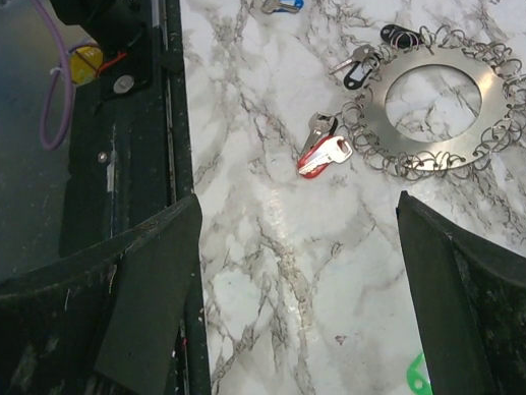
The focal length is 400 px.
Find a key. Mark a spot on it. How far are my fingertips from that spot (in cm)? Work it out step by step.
Where the fingertips would meet: pixel (298, 205), depth ≈ 14.9 cm
Key: pixel (334, 150), depth ≈ 37.6 cm
Forward = object depth − fingertip depth = 37.6 − 14.9 = 22.7 cm
Right of the fingertips ≈ 2.4 cm
Down from the fingertips ≈ -2.2 cm
Straight-line distance = √(forward² + right² + down²) = √(22.7² + 2.4² + (-2.2)²) = 22.9 cm
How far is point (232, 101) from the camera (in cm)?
44.2
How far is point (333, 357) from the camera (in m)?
0.292
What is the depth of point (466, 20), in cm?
40.7
